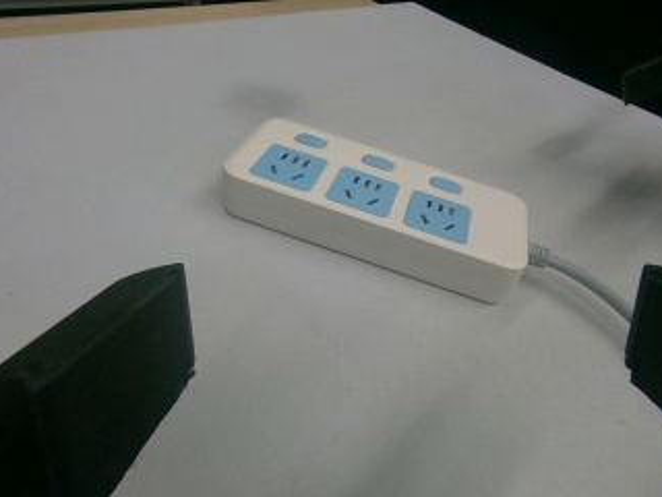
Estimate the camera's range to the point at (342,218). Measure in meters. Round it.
about 0.23 m
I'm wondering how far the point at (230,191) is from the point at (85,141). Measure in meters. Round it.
about 0.11 m
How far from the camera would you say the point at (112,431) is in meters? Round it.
about 0.07 m
